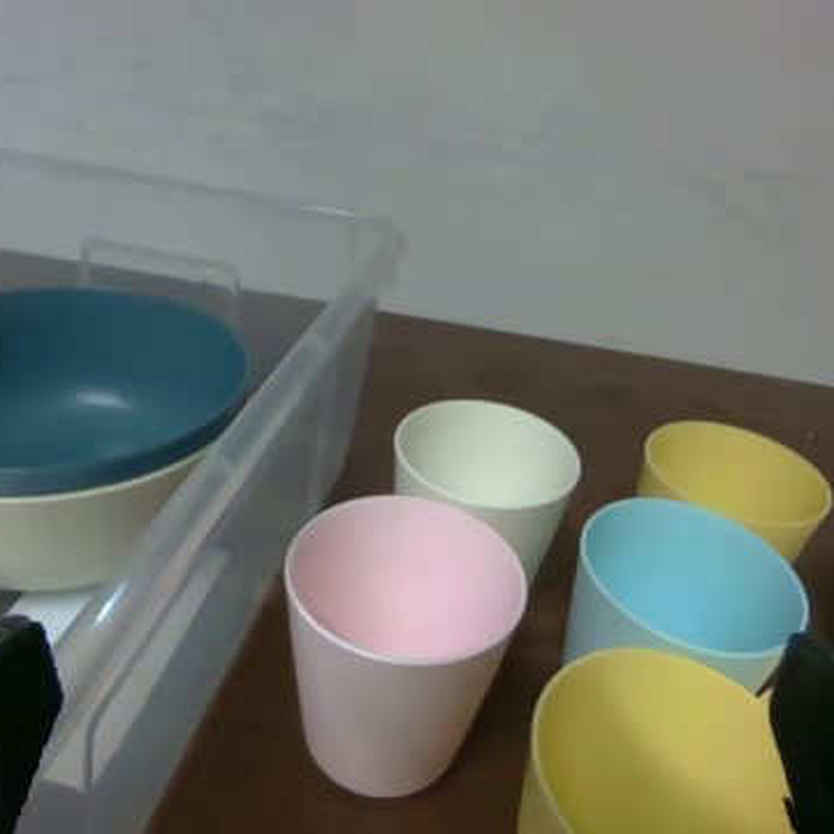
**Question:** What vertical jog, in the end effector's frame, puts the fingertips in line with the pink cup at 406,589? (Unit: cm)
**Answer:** down: 10.7

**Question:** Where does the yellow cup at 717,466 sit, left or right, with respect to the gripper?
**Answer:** right

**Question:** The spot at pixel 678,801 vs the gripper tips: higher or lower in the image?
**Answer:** lower

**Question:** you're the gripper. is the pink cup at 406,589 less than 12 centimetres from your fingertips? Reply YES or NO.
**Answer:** NO

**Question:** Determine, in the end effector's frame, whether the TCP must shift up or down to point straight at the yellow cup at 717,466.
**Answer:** down

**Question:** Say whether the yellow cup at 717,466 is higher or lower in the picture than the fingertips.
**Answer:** higher

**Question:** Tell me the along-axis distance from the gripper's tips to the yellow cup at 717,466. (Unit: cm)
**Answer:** 23.9

